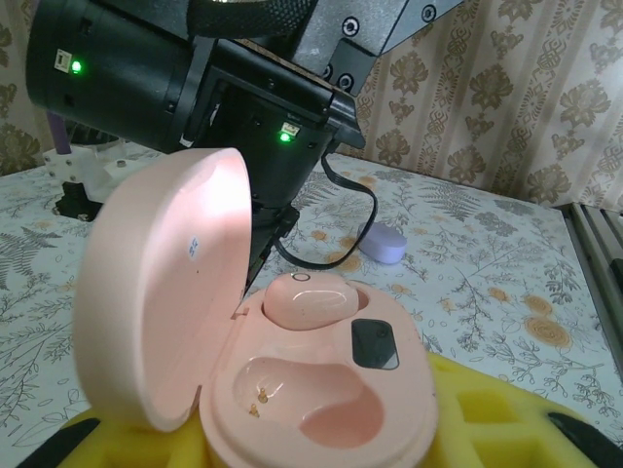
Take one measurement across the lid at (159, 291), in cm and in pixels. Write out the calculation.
Physical size ≈ 4.3 cm
Edges: (133, 424), (187, 150)
Apparent size = √((187 - 133)² + (424 - 150)²) = 279 px
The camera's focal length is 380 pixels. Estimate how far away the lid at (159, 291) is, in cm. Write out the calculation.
Depth = focal length · physical size / apparent size = 380 · 4.3 / 279 = 5.9 cm
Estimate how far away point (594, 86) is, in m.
0.575
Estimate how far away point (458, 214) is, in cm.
55.4
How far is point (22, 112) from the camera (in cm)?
50.3
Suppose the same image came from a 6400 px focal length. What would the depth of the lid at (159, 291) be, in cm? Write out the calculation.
Depth = focal length · physical size / apparent size = 6400 · 4.3 / 279 = 98.6 cm
